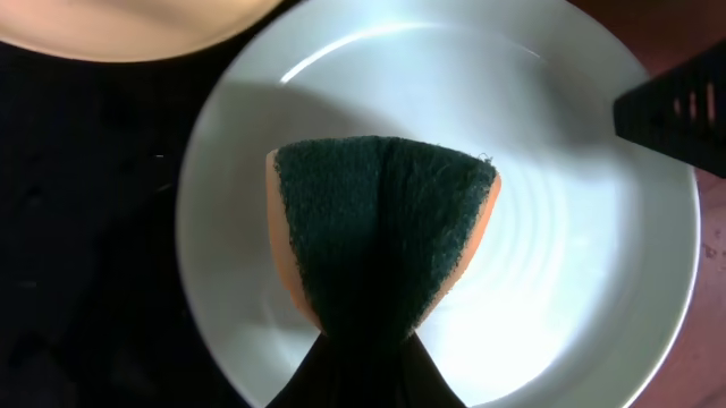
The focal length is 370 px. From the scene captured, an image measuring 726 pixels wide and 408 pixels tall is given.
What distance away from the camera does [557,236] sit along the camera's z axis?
0.156 meters

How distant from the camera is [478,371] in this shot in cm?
15.3

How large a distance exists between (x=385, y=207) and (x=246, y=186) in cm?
8.7

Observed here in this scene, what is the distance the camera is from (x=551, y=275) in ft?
0.511

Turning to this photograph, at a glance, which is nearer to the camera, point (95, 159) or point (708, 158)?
point (708, 158)

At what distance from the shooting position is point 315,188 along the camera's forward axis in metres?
0.077

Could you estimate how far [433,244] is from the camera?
0.241ft

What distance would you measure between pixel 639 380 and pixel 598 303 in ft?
0.110

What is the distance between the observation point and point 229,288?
142 mm

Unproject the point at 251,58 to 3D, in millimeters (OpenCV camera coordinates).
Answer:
(-44, -56, 140)

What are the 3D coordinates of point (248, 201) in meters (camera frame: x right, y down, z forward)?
(-0.047, -0.001, 0.146)

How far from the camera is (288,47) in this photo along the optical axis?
0.467 ft

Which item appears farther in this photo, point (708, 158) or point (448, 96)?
point (448, 96)

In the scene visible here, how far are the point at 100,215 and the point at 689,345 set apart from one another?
0.288 m

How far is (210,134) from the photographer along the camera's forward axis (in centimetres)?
14.0

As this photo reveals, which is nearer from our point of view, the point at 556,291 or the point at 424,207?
the point at 424,207

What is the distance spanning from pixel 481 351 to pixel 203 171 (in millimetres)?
133

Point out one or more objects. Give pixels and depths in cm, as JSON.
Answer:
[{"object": "teal plate", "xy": [568, 194], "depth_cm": 15.7}]
